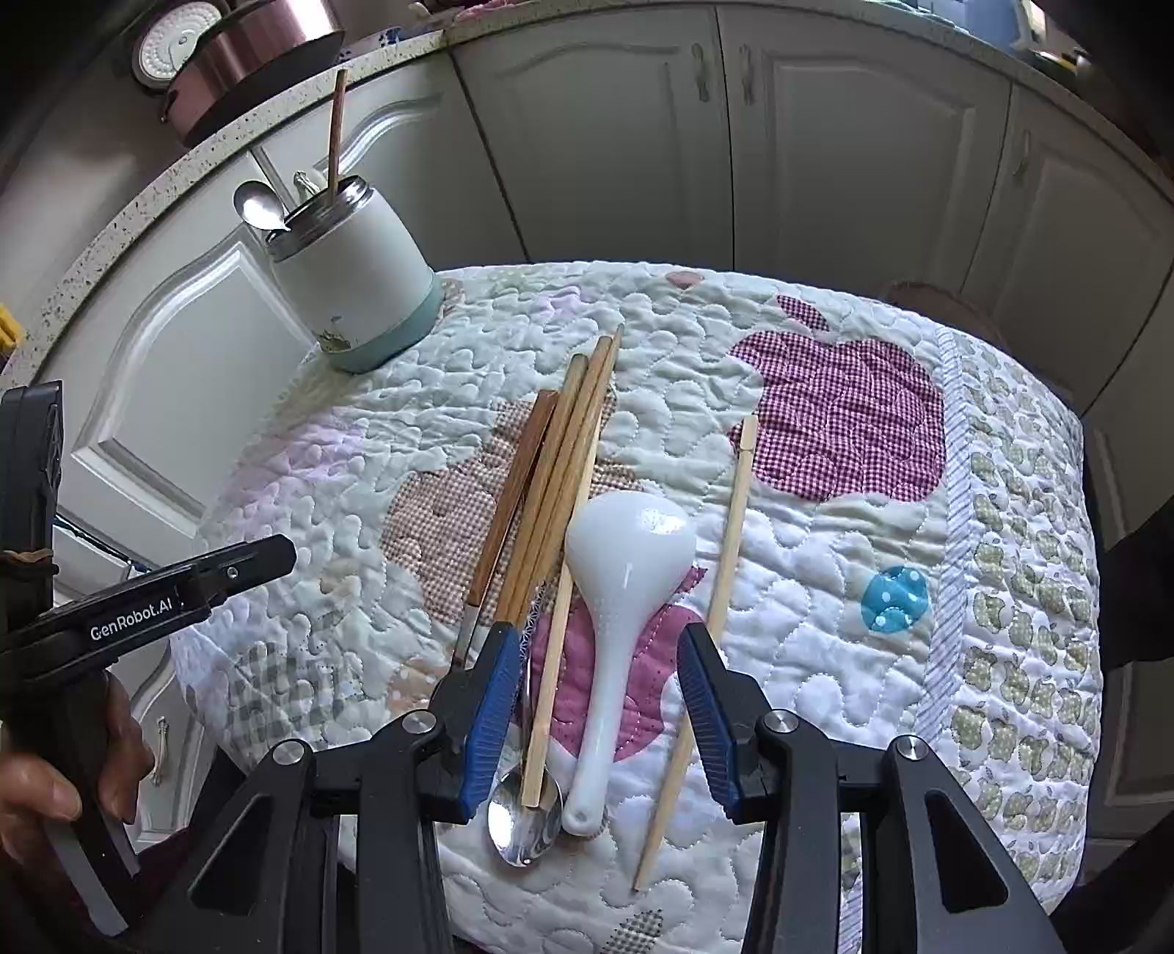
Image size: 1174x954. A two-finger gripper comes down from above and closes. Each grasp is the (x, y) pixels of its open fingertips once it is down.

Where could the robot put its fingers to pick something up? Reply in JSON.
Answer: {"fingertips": [[538, 793], [635, 800]]}

